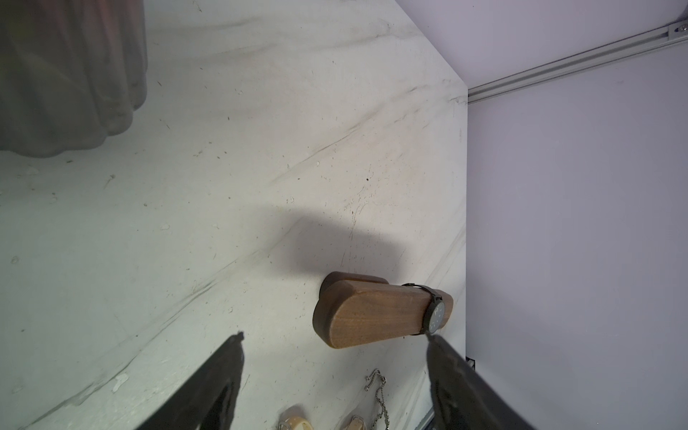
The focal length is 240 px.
Q: How far should you strafe to line up with the watch @ x=433, y=315? Reply in plain English.
A: Taken left-right from the claw, the watch @ x=433, y=315 is located 115 mm right.
Q: Robot self-check: advance 85 mm in gripper direction; still short of the watch @ x=433, y=315?
A: yes
